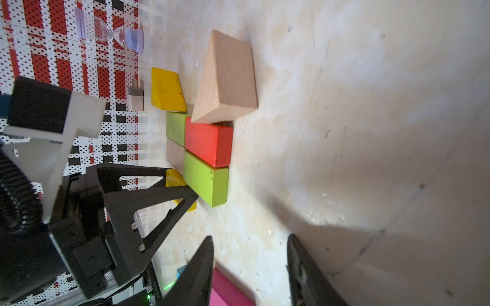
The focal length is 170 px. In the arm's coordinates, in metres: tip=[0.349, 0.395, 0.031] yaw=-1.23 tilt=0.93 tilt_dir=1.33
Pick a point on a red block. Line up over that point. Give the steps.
Red block: at (208, 138)
Spot straight below the gripper: (272, 235)
Error right in the picture: about -0.051 m
Error up in the picture: about 0.059 m
Picture right, in the arm's axes = (cos(yaw), sin(yaw)) = (cos(-1.23), sin(-1.23)) = (0.334, -0.942)
Picture up, in the arm's axes = (-sin(yaw), cos(yaw)) = (0.942, 0.334)
Move = error right * picture right + error up * picture up = -0.051 * (0.334, -0.942) + 0.059 * (0.942, 0.334) = (0.039, 0.068) m
Goal = tip + move = (0.349, 0.395) + (0.039, 0.068) = (0.388, 0.463) m
Length of the move = sqrt(0.039^2 + 0.068^2) = 0.078 m
Lined up before the move (within 0.02 m)? 0.078 >= 0.02, so no
